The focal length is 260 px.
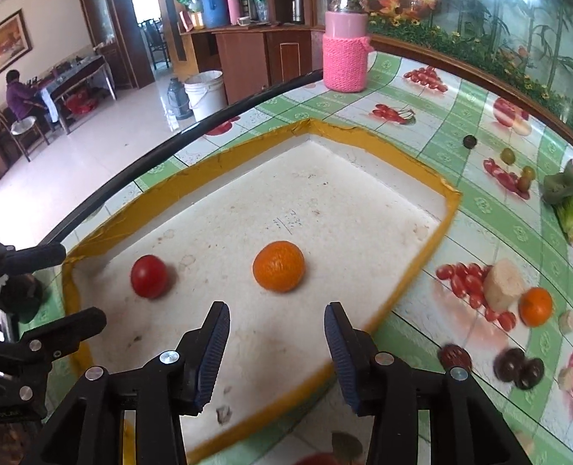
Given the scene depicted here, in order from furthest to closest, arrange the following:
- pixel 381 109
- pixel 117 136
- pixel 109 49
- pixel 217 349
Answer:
pixel 109 49
pixel 117 136
pixel 381 109
pixel 217 349

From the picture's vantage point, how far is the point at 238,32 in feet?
3.742

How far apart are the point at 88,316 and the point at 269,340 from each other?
113mm

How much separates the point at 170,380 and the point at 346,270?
150 mm

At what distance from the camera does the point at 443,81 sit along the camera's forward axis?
38.4 centimetres

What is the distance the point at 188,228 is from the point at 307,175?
0.413 feet

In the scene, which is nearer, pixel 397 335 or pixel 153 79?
pixel 397 335

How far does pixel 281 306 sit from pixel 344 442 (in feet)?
0.338

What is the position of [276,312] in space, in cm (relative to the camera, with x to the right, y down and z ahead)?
(-0.7, 5.5, 17.3)

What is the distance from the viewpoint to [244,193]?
24.5 cm

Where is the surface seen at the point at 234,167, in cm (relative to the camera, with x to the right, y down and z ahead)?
(-5.0, -6.4, 24.8)

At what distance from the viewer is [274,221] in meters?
0.223

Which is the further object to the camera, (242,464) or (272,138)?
(272,138)

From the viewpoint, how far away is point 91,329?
106 millimetres

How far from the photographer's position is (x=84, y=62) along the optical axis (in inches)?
81.67

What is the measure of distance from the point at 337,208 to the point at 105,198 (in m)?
0.261

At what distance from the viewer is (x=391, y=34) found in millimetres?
873

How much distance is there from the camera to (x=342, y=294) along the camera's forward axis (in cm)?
17.9

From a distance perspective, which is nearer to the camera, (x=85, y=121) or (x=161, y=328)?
(x=161, y=328)

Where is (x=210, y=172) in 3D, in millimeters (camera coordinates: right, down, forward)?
(-70, -57, 232)

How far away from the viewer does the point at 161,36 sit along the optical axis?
2.963 meters

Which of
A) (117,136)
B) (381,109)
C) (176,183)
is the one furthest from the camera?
(117,136)

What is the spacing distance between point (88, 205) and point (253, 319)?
24.3 centimetres
